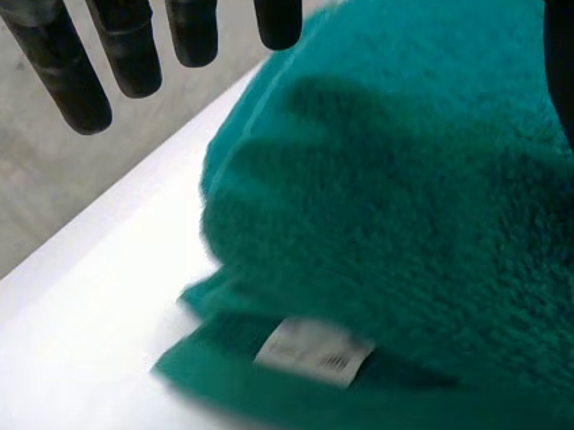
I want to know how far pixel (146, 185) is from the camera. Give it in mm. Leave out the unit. 508
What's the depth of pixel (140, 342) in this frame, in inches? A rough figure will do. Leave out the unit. 10
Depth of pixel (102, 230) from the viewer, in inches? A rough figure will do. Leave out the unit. 19
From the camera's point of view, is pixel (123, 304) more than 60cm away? no
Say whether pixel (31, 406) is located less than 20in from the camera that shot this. yes
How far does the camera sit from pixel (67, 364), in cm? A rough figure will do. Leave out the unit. 29
